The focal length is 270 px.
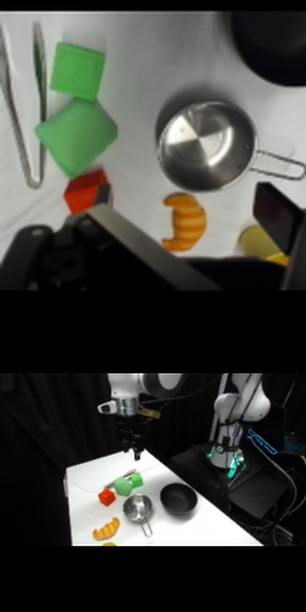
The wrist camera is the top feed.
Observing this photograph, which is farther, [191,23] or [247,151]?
[247,151]

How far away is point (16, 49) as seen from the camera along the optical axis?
34.4 centimetres

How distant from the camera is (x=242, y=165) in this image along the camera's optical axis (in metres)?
0.389

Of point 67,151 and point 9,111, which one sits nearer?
point 67,151

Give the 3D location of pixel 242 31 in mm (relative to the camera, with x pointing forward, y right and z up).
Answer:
(361, 115, 157)

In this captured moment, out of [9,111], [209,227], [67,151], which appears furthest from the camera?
[209,227]

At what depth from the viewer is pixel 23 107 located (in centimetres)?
37.0

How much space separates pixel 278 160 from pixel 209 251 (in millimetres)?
196

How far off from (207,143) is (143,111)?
10.9cm

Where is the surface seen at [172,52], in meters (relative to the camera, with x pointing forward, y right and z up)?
(0.365, 0.025, 0.136)

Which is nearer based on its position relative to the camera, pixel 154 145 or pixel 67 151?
pixel 67 151

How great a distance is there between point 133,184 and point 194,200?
9.9 centimetres

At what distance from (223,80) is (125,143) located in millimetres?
165

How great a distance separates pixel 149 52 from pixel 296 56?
0.196 m

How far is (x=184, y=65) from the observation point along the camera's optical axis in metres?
0.373

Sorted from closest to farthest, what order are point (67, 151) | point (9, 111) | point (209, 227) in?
point (67, 151), point (9, 111), point (209, 227)

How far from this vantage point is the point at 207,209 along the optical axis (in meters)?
0.457

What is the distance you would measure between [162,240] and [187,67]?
288 millimetres

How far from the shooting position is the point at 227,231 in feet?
1.560

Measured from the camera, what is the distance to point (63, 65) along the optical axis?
0.311 metres

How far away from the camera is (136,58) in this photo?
0.364m

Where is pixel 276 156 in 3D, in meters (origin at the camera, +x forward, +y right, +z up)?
(0.430, 0.187, -0.005)

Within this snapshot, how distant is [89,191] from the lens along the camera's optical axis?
374 mm
